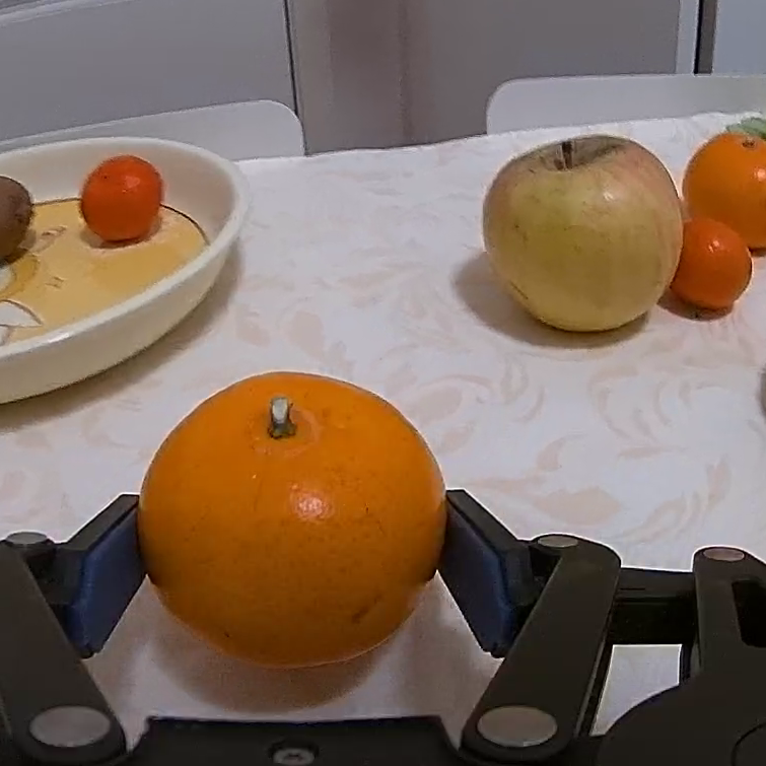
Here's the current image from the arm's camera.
Suppose the small tangerine at 123,199 and the large orange at 293,517 swapped spots. In the image, which side of the large orange at 293,517 would the small tangerine at 123,199 then be on: right or left?

right

Would a stick that only spans the distance from the camera to the small tangerine at 123,199 be long enough to touch the large orange at 293,517 from the camera?

yes

Is pulling the small tangerine at 123,199 to the right in the photo a way to move it away from the large orange at 293,517?

no

In a depth image where larger numbers mean farther from the camera, which would have the smaller value, the small tangerine at 123,199 or the large orange at 293,517?

the large orange

